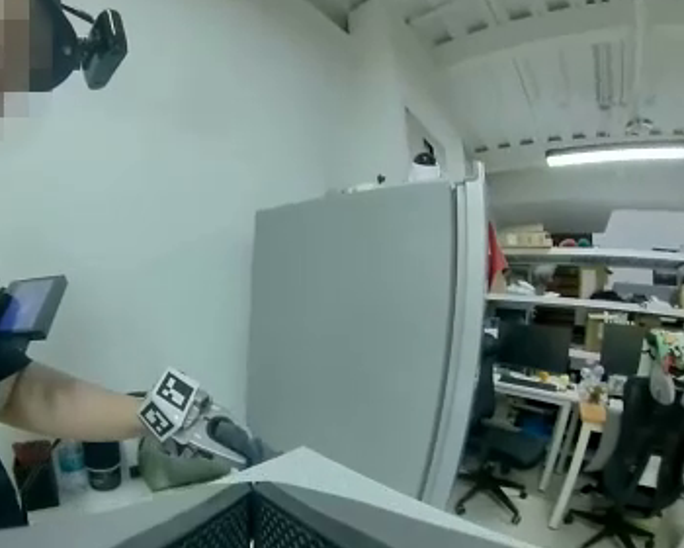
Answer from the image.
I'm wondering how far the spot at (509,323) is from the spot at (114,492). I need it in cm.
271.3 centimetres
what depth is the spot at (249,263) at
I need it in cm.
87.5 centimetres
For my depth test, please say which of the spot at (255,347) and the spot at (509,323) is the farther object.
the spot at (509,323)
